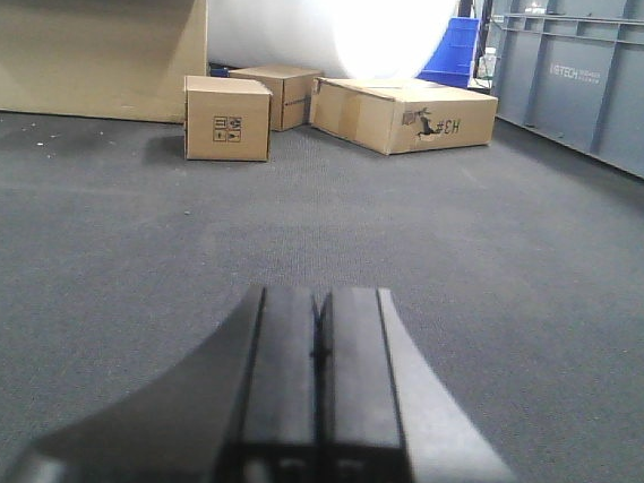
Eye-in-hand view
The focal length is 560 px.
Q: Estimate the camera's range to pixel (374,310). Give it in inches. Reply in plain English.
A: In camera coordinates, pixel (374,310) has a depth of 4.2 in.
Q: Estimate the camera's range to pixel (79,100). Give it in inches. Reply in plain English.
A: In camera coordinates, pixel (79,100) has a depth of 35.8 in.
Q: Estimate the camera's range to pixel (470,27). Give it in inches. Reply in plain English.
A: In camera coordinates, pixel (470,27) has a depth of 55.8 in.
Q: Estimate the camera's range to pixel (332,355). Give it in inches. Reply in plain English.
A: In camera coordinates, pixel (332,355) has a depth of 3.6 in.
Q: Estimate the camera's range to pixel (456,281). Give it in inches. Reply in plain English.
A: In camera coordinates, pixel (456,281) has a depth of 19.1 in.
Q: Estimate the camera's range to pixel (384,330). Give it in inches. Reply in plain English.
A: In camera coordinates, pixel (384,330) has a depth of 4.0 in.
